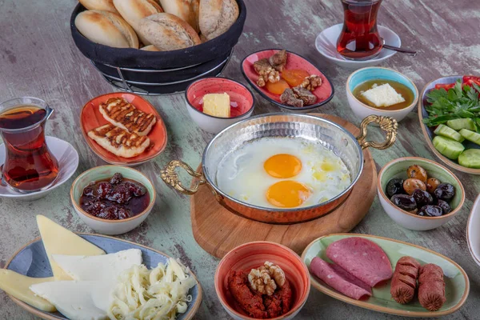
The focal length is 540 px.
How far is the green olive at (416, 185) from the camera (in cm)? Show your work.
Endpoints: (402, 186), (426, 186)
Actual size ≈ 8.5 cm
Size in the image = 426 − 402 = 24 px
Depth = focal length × actual size / size in the image = 540 × 8.5 / 24 = 191.2 cm
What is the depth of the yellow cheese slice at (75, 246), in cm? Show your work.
Endpoints: (37, 215), (104, 254)
Actual size ≈ 25.3 cm
Size in the image = √((104 − 37)² + (254 − 215)²) = 78 px
Depth = focal length × actual size / size in the image = 540 × 25.3 / 78 = 175.2 cm
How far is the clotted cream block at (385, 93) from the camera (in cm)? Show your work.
Endpoints: (361, 94), (401, 94)
Actual size ≈ 18.1 cm
Size in the image = 401 − 361 = 40 px
Depth = focal length × actual size / size in the image = 540 × 18.1 / 40 = 244.3 cm
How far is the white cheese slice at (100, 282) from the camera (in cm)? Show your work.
Endpoints: (54, 260), (142, 252)
Actual size ≈ 27.2 cm
Size in the image = √((142 − 54)² + (260 − 252)²) = 88 px
Depth = focal length × actual size / size in the image = 540 × 27.2 / 88 = 166.9 cm
